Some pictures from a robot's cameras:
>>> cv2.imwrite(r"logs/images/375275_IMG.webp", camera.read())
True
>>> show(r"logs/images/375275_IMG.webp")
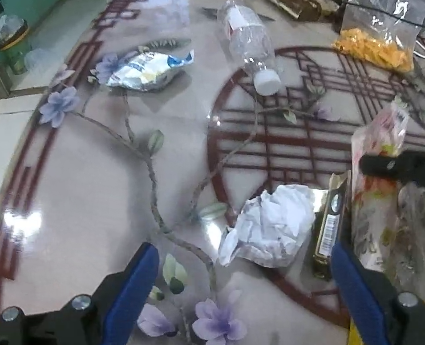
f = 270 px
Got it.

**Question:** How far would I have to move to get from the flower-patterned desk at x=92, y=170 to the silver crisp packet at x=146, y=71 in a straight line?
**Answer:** 5.5in

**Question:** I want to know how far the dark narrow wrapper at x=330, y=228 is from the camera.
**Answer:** 7.8in

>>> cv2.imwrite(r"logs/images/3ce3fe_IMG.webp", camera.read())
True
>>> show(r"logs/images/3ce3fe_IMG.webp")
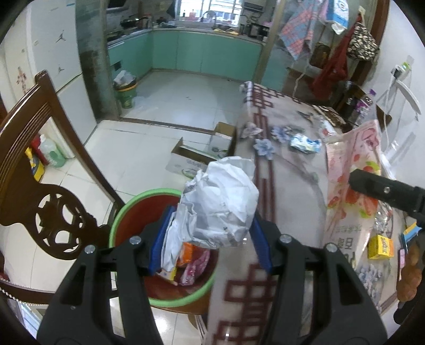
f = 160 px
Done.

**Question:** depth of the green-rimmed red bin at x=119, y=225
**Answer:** 11.9in

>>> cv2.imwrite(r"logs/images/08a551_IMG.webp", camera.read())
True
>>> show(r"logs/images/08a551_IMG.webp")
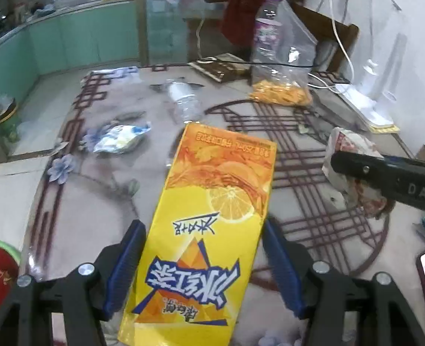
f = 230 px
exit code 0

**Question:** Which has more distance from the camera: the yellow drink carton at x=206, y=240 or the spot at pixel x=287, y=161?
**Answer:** the spot at pixel x=287, y=161

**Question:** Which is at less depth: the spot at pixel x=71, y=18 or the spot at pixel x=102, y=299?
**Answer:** the spot at pixel x=102, y=299

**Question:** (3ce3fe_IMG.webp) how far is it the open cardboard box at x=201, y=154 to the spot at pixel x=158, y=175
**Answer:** 13.7in

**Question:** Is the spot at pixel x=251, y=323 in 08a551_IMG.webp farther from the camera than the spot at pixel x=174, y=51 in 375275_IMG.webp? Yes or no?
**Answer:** no

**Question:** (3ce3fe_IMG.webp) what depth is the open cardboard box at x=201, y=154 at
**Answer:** 42.5in

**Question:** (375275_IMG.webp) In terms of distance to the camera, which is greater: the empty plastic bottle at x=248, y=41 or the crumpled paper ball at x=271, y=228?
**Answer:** the empty plastic bottle

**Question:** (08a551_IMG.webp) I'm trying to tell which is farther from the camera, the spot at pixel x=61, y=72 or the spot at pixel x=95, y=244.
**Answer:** the spot at pixel x=61, y=72

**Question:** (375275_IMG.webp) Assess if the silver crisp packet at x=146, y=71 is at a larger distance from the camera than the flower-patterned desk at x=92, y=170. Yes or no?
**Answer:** yes

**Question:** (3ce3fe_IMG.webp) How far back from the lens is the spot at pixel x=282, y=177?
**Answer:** 12.8in

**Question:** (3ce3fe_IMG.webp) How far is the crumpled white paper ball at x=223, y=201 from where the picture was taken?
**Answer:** 3.7in

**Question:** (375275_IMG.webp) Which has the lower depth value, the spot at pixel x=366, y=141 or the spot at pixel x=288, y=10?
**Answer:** the spot at pixel x=366, y=141

